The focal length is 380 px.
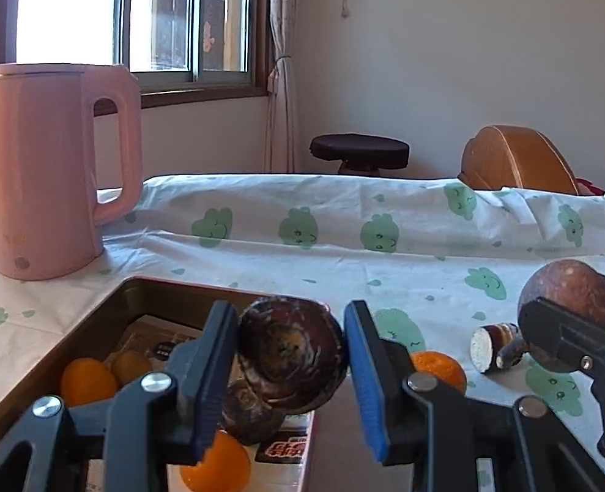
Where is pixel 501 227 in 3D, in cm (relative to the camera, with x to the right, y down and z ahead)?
(24.6, -1.9, 41.6)

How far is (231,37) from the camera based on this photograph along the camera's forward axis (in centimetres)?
200.0

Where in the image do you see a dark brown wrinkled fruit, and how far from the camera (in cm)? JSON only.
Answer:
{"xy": [292, 360], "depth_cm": 11.3}

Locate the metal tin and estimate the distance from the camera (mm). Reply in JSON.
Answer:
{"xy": [13, 401], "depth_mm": 137}

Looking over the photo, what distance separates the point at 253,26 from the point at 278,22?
15.7 centimetres

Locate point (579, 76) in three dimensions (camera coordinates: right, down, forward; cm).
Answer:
(191.3, -109.7, 183.4)

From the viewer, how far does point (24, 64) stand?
24.0 cm

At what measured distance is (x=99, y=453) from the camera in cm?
6.5

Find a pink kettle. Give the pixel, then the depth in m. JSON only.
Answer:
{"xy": [50, 172], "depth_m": 0.296}

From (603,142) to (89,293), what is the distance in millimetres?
2939

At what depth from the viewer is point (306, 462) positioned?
13.3 cm

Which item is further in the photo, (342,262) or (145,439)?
(342,262)

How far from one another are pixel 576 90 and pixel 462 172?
43.69 inches

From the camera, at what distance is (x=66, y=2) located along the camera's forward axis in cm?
89.8

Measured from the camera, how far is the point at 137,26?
1.272 metres

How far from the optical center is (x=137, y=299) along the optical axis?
261 mm

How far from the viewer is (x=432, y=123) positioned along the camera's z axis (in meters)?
2.328

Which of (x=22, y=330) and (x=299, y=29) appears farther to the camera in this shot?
(x=299, y=29)

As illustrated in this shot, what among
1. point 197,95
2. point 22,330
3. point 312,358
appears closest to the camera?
point 312,358

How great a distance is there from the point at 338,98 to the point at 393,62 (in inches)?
18.35
